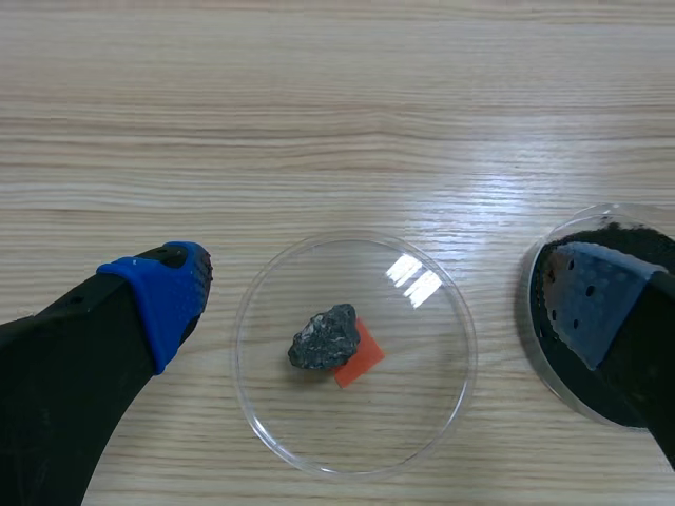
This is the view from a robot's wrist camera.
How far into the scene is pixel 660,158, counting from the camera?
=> 194 millimeters
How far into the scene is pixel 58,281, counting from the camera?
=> 172 millimeters
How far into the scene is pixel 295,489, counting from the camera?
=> 152 millimeters
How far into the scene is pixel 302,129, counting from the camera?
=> 195 millimeters
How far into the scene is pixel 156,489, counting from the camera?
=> 151 millimeters
